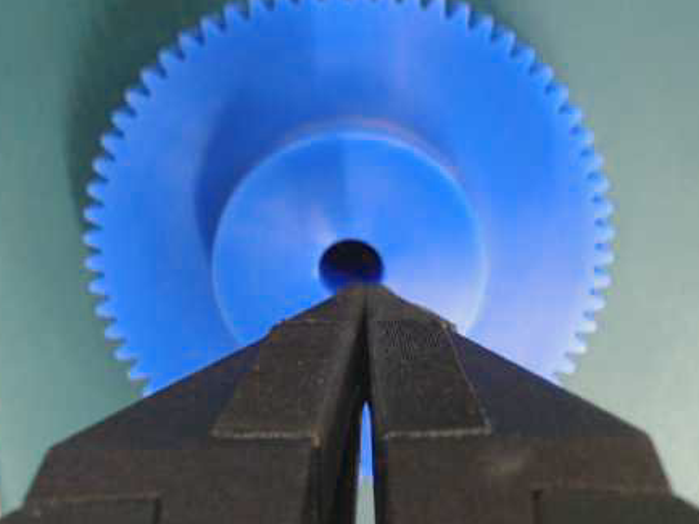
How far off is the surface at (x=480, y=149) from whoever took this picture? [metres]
0.195 metres
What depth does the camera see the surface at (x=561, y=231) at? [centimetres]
19.9 centimetres
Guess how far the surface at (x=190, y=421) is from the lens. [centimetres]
10.4 centimetres
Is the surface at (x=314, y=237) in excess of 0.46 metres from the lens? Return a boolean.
False
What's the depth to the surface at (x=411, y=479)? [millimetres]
91 millimetres
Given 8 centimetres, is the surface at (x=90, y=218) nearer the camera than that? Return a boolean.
False
